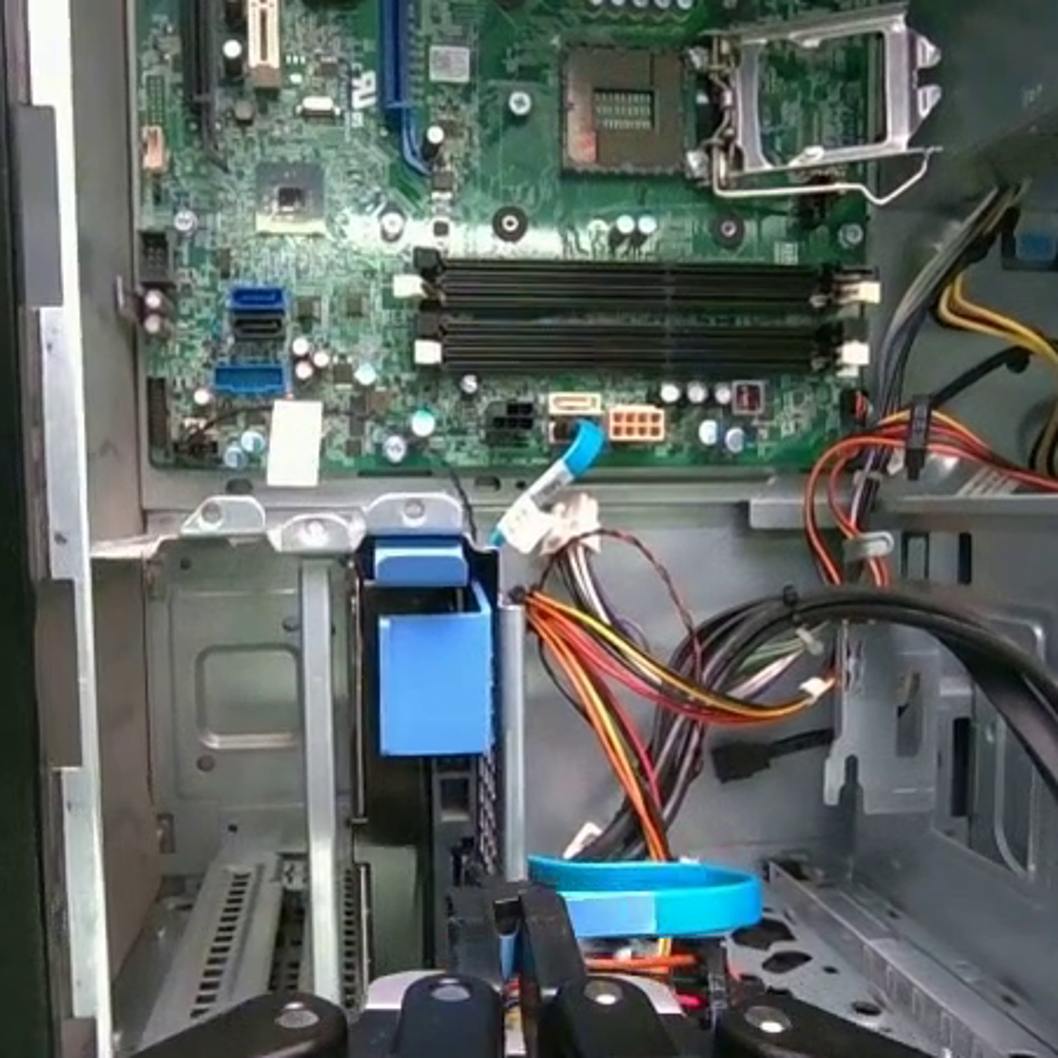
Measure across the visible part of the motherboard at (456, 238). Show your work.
Actual size ≈ 23.9 cm
Edges: (137, 238), (864, 238)
Apparent size = 864 - 137 = 727 px
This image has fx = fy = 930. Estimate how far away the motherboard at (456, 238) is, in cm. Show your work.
Depth = focal length * actual size / apparent size = 930 * 23.9 / 727 = 30.6 cm
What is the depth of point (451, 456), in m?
0.307
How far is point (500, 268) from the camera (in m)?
0.299
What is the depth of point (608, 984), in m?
0.115
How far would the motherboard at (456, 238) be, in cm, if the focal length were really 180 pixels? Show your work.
Depth = focal length * actual size / apparent size = 180 * 23.9 / 727 = 5.9 cm
